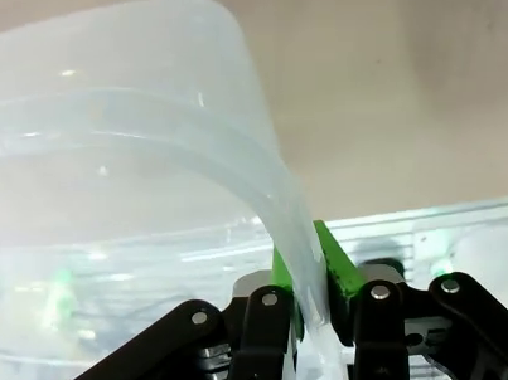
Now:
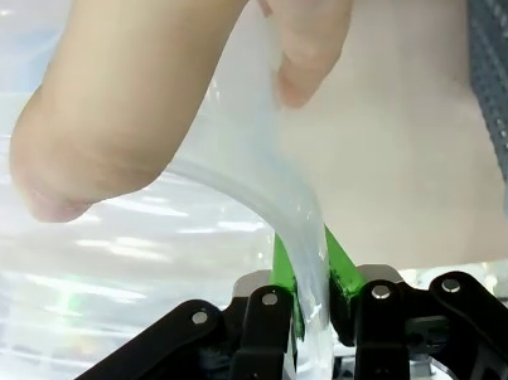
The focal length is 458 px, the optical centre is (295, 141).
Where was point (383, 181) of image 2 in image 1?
[375, 55]
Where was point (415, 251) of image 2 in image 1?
[434, 170]
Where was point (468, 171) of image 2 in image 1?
[483, 36]
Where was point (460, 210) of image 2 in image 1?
[484, 101]
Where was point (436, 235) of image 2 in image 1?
[458, 145]
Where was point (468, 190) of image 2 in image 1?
[488, 67]
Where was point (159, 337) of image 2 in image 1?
on the gripper
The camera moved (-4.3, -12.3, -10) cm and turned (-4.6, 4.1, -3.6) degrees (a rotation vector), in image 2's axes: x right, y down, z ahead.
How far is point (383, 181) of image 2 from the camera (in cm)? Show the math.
Match in image 1: (375, 55)
Lens distortion: small
Corrected for the turn = (375, 55) rotated by (4.6, -4.1, 3.6) degrees = (349, 22)
Parallax in y = 22 - 181 = -159 px
Pixels from centre = 22 - 141 = -119 px
Depth = (focal length × move down - pixels from centre × move ahead) / parallax = (458 × (-12.3) - (-119) × (-10)) / (-159) = (-5633.4 - 1190) / (-159) = -6823.4 / (-159) = 42.9 cm
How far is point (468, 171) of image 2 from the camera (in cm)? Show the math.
Match in image 1: (483, 36)
Lens distortion: too large to triangulate
Depth ≈ 41.2 cm
